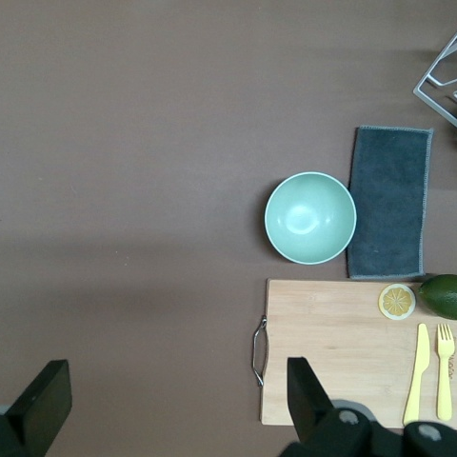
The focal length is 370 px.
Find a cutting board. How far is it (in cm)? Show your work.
Pixel: (329, 323)
Opposite edges: (364, 405), (367, 282)
Size in the image = √((367 - 364)² + (405 - 282)²) = 123 px
Real size ≈ 19.8 cm
Depth = focal length · real size / size in the image = 370 · 19.8 / 123 = 59.6 cm
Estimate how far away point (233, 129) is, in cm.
57.1
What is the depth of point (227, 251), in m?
0.582
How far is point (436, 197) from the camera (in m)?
0.582
